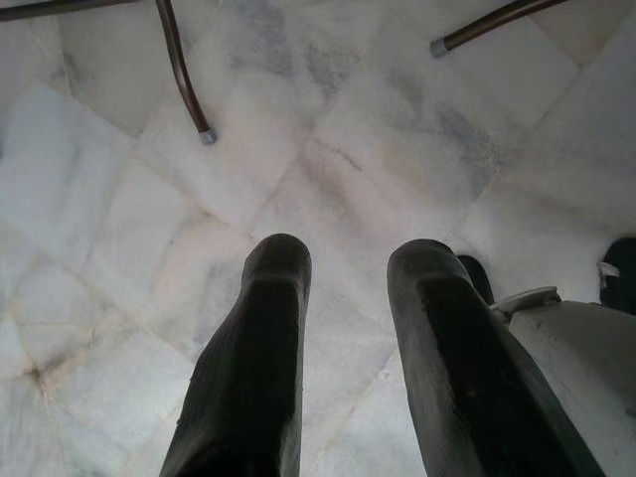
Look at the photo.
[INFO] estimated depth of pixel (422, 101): 62.8 centimeters
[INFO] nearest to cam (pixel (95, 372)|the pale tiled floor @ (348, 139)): the pale tiled floor @ (348, 139)
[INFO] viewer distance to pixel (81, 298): 76.0 centimeters
